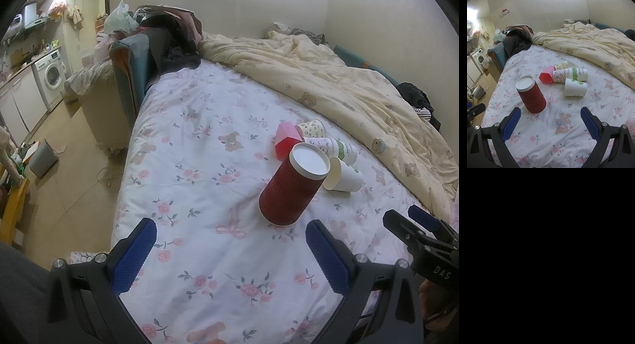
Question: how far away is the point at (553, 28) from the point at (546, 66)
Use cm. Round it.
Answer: 129 centimeters.

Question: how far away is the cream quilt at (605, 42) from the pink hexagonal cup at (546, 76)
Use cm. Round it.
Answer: 60 centimeters.

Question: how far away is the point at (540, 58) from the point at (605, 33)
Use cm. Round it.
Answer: 75 centimeters.

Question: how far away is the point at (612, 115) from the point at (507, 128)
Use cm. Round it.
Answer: 30 centimeters.

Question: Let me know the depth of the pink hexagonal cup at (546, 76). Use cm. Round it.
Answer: 35 centimeters.

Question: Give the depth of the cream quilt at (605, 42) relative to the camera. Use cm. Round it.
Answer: 49 centimeters.

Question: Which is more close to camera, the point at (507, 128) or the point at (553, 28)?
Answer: The point at (507, 128).

